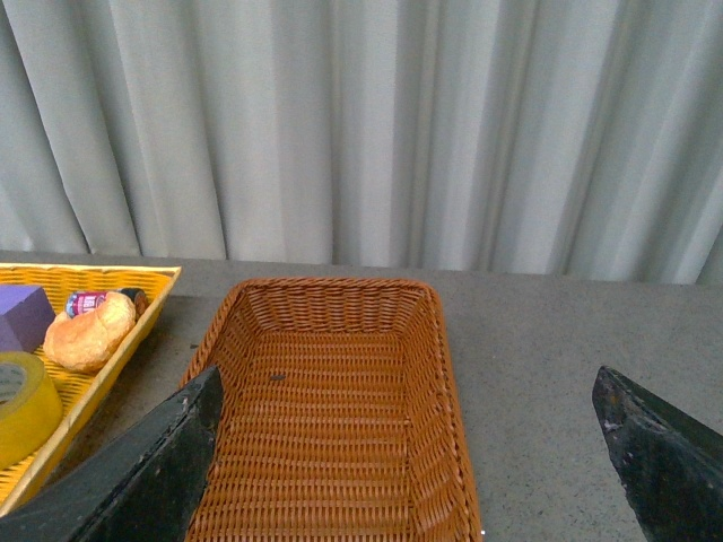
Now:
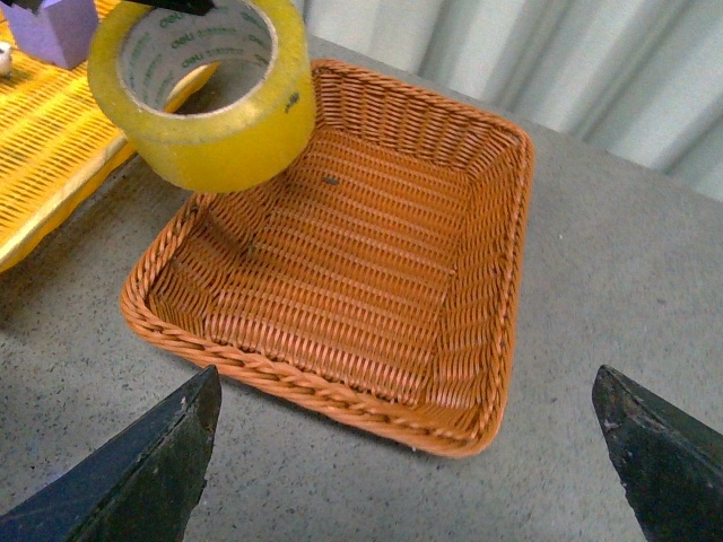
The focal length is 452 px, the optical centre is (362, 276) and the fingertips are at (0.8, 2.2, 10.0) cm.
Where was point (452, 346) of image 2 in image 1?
[424, 492]
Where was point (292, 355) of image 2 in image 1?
out of view
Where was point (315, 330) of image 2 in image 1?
[296, 523]
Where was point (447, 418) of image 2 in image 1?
out of view
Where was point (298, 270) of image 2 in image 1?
[266, 469]
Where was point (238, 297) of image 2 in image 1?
[214, 516]
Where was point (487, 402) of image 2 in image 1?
[464, 537]
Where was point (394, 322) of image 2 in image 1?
[367, 488]
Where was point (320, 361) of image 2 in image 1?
out of view
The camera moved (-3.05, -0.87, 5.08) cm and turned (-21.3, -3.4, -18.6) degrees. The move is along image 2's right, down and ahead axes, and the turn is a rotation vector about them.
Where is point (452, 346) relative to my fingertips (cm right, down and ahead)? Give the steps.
Same point in image 1: (424, 492)
Lens distortion: small
With the camera's turn undone = (424, 492) rotated by (21.3, 3.4, 18.6) degrees = (404, 324)
Parallax in x = 404 - 452 = -48 px
Pixels from centre = 404 - 362 = 42 px
Depth = (focal length * move right - pixels from centre * move ahead) / parallax = (452 * (-3.05) - 42 * 5.08) / (-48) = (-1378.6 - 213.36) / (-48) = -1591.96 / (-48) = 33.2 cm
Right of the camera = (x - centre x) * depth / focal length = (452 - 362) * 33.2 / 452 = 6.6 cm
Down from the camera = (y - centre y) * depth / focal length = (346 - 276) * 33.2 / 452 = 5.1 cm
Offset = (right, down, depth) - fingertips = (6.6, 5.1, 33.2) - (0.8, 2.2, 10.0) = (5.8, 2.9, 23.2) cm
Between the fingers? no
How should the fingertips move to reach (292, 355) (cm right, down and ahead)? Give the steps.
Same point in image 1: out of view, so can't triangulate
Depth ≈ 31.3 cm
Right of the camera = (x - centre x) * depth / focal length = (292 - 362) * 31.3 / 452 = -4.8 cm
Down from the camera = (y - centre y) * depth / focal length = (355 - 276) * 31.3 / 452 = 5.5 cm
Offset = (right, down, depth) - fingertips = (-4.8, 5.5, 31.3) - (0.8, 2.2, 10.0) = (-5.6, 3.3, 21.3) cm
Between the fingers? no
